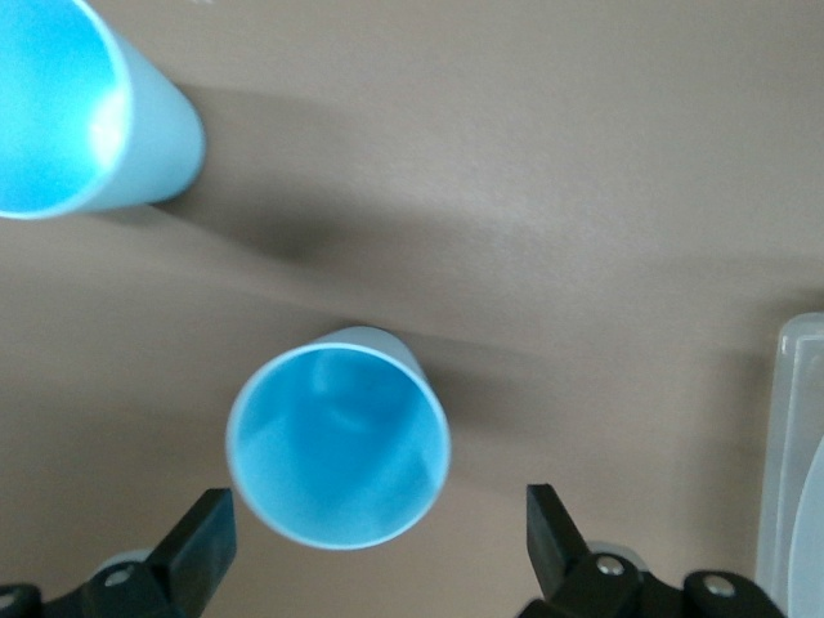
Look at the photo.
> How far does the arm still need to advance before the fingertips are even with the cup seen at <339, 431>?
Approximately 3.5 inches.
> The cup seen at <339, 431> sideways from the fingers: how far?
Left by 1.1 inches.
